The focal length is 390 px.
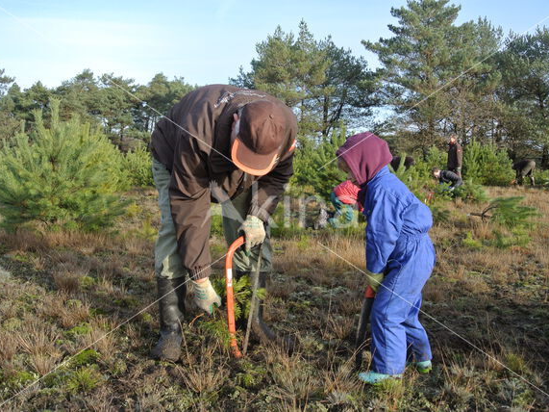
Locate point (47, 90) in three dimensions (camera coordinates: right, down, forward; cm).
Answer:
(-1877, -951, 3301)

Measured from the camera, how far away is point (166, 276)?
2853 millimetres

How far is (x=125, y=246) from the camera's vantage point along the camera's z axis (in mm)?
5799

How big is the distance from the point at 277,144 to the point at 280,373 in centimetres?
141

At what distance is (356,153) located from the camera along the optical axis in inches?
101

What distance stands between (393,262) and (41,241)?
520 centimetres

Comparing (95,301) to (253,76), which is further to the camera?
(253,76)

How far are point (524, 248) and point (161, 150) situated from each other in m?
5.56

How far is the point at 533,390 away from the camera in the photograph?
236cm

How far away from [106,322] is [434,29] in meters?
25.4

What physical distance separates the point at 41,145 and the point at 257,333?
518 cm

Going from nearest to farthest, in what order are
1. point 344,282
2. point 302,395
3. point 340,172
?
point 302,395 < point 344,282 < point 340,172

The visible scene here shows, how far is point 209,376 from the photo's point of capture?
2.42m

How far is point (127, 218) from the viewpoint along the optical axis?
9623 millimetres

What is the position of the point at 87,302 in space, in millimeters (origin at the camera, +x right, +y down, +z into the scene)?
(-1671, 866, 3569)

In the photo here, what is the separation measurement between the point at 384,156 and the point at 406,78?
22.1m

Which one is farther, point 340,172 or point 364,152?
point 340,172

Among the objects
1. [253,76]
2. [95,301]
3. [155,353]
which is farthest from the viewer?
[253,76]

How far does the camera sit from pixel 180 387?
2.45m

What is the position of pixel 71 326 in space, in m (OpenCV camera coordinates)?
(-1.62, 0.97, 3.19)

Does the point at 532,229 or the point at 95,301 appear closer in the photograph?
the point at 95,301

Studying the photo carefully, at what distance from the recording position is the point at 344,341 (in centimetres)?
305

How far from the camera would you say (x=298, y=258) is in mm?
5335
